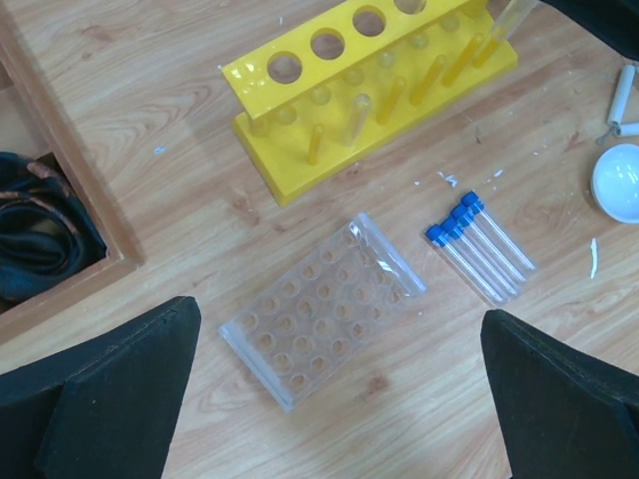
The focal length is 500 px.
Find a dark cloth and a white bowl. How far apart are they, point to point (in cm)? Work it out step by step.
Dark cloth: at (2, 223), depth ≈ 31.2 cm
White bowl: at (629, 185), depth ≈ 40.4 cm
Gap across the image ≈ 45.5 cm
Depth gap = 40.4 - 31.2 = 9.2 cm
Total distance = √(gap across the image² + depth gap²) = √(45.5² + 9.2²) = 46.4 cm
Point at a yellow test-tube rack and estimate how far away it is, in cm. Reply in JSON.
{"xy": [414, 62], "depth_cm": 34.7}
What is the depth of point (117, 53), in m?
0.386
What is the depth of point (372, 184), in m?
0.396
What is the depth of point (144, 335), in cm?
11.1
